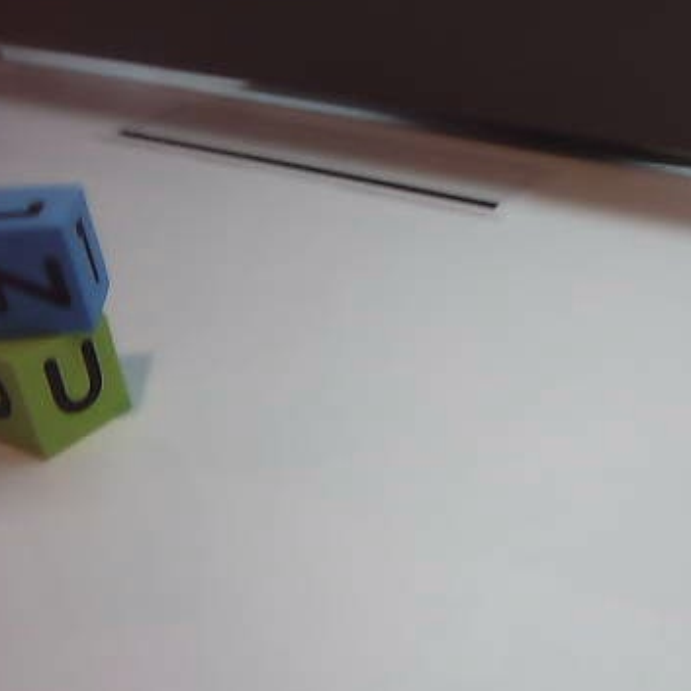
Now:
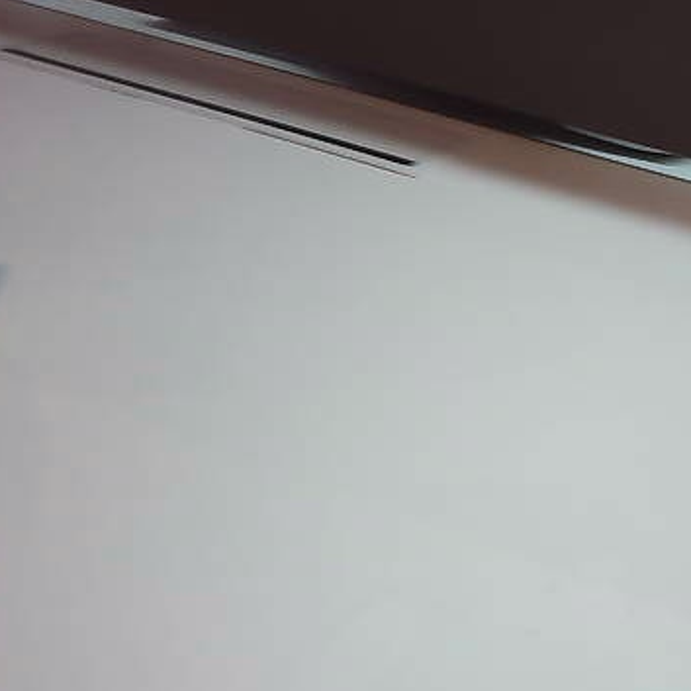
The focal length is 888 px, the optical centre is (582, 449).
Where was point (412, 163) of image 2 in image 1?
[493, 205]
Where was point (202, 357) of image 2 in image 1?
[326, 425]
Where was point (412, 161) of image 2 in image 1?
[493, 203]
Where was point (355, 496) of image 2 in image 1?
[471, 550]
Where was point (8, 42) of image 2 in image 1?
[124, 124]
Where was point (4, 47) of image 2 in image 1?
[123, 131]
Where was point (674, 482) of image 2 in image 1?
out of view
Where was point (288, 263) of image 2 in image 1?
[393, 323]
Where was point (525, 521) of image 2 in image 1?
[626, 564]
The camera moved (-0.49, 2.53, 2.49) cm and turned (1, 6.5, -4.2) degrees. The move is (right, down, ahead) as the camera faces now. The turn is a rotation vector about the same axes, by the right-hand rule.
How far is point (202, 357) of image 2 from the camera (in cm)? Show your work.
Match in image 1: (326, 425)
Lens distortion: small
Corrected for the turn = (326, 425) rotated by (-1, -6.5, 4.2) degrees = (215, 417)
Disparity in y = 417 - 357 = 60 px
Pixels from centre = 417 - 449 = -32 px
Depth = (focal length · move down - pixels from centre · move ahead) / disparity = (888 · 2.53 - (-32) · 2.49) / 60 = (2246.64 - (-79.68)) / 60 = 2326.32 / 60 = 38.8 cm
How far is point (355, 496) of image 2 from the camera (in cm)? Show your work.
Match in image 1: (471, 550)
Lens distortion: small
Corrected for the turn = (471, 550) rotated by (-1, -6.5, 4.2) degrees = (359, 556)
Disparity in y = 556 - 496 = 60 px
Pixels from centre = 556 - 449 = 107 px
Depth = (focal length · move down - pixels from centre · move ahead) / disparity = (888 · 2.53 - 107 · 2.49) / 60 = (2246.64 - 266.43) / 60 = 1980.21 / 60 = 33.0 cm
